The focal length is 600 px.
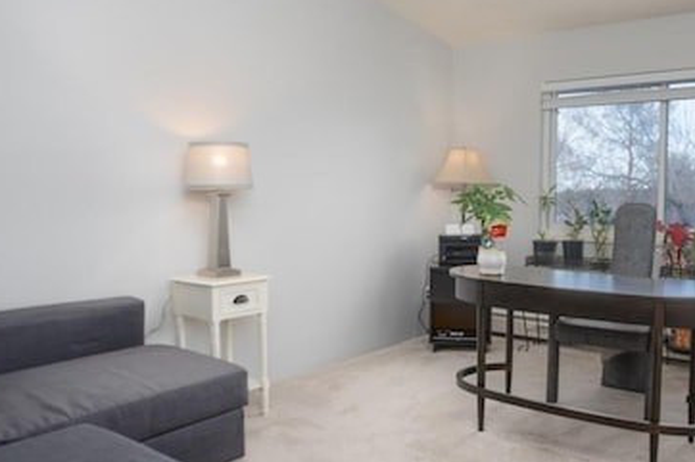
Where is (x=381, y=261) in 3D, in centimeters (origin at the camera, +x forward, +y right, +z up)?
(445, 27, -23)

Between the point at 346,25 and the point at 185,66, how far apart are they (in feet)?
4.26

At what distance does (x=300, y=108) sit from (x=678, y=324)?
2.54 metres

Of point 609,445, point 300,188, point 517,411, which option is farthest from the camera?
point 300,188

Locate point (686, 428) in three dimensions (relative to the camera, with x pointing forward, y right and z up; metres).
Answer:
(2.33, 1.41, -0.82)

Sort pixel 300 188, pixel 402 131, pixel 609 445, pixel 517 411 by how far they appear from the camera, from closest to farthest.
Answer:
pixel 609 445, pixel 517 411, pixel 300 188, pixel 402 131

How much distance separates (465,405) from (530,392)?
1.51ft

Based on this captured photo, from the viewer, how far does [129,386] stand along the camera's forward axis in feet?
7.69

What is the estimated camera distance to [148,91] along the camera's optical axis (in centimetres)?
316

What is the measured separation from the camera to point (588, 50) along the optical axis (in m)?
4.39

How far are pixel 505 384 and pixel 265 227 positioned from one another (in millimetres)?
1689

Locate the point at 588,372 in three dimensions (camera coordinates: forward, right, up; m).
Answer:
(3.73, 1.57, -0.92)

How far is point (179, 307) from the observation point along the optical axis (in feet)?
10.5

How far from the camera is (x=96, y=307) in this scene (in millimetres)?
2832

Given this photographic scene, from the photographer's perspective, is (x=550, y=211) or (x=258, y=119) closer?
(x=258, y=119)

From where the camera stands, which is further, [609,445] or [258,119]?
[258,119]

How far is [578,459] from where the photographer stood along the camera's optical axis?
2505mm

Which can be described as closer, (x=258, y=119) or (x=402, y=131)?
(x=258, y=119)

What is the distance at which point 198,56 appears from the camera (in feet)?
11.0

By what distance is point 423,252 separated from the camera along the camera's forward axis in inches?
191

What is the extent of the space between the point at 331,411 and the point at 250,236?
1107 millimetres

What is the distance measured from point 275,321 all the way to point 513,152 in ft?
7.99

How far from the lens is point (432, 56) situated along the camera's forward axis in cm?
492
